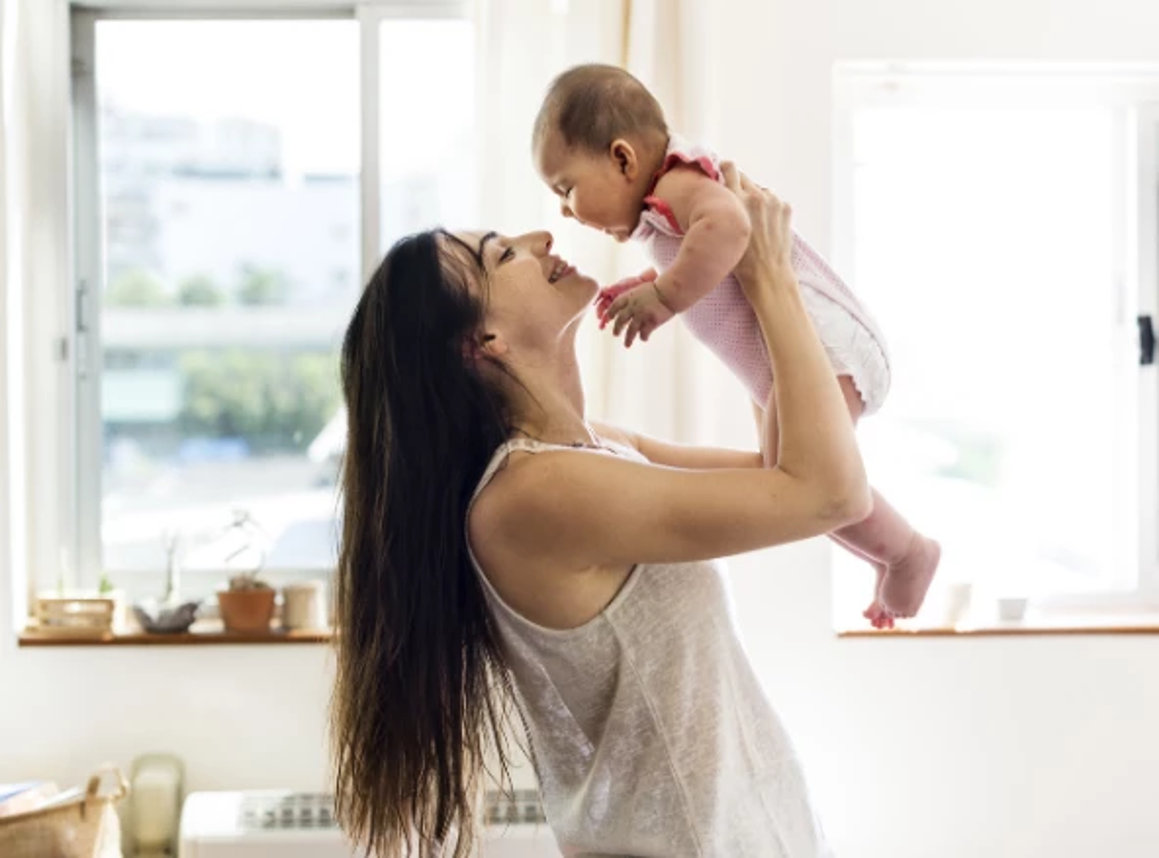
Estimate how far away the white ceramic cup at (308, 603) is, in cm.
325.8
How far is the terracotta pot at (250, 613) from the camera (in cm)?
322.1
